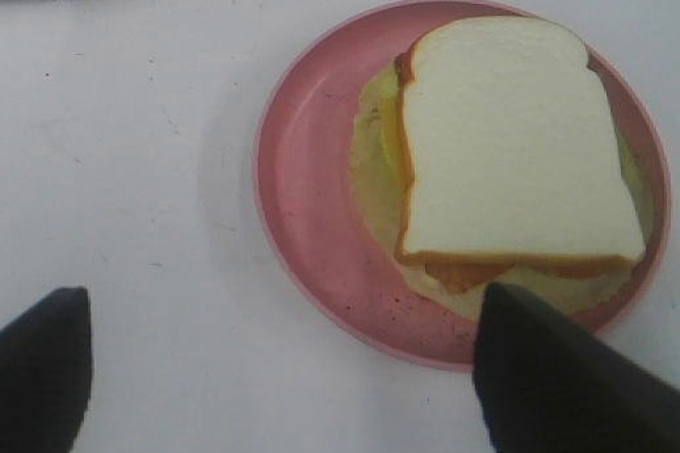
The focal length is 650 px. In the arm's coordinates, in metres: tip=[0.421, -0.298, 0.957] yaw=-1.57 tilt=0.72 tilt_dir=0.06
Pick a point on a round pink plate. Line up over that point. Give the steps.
Round pink plate: pixel (303, 189)
Going straight down, the gripper lands at: (296, 379)
Error right in the picture ≈ 0.005 m
Error up in the picture ≈ 0.099 m
Picture right, in the arm's axes = (cos(yaw), sin(yaw)) = (cos(-1.57), sin(-1.57)) = (0.001, -1.000)
Picture up, in the arm's axes = (-sin(yaw), cos(yaw)) = (1.000, 0.001)
Move = error right × picture right + error up × picture up = 0.005 × (0.001, -1.000) + 0.099 × (1.000, 0.001) = (0.099, -0.005) m
Goal = tip + move = (0.421, -0.298) + (0.099, -0.005) = (0.520, -0.303) m
Distance to move = √(0.099² + (-0.005)²) = 0.099 m
Already lined up (within 0.02 m)? 0.099 ≥ 0.02, so no
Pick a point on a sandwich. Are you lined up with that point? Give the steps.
Sandwich: pixel (513, 168)
Going straight down, the gripper lands at: (296, 379)
Error right in the picture ≈ 0.105 m
Error up in the picture ≈ 0.093 m
Picture right, in the arm's axes = (cos(yaw), sin(yaw)) = (cos(-1.57), sin(-1.57)) = (0.001, -1.000)
Picture up, in the arm's axes = (-sin(yaw), cos(yaw)) = (1.000, 0.001)
Move = error right × picture right + error up × picture up = 0.105 × (0.001, -1.000) + 0.093 × (1.000, 0.001) = (0.093, -0.105) m
Goal = tip + move = (0.421, -0.298) + (0.093, -0.105) = (0.514, -0.403) m
Distance to move = √(0.093² + (-0.105)²) = 0.140 m
Lined up (within 0.02 m)? 0.140 ≥ 0.02, so no
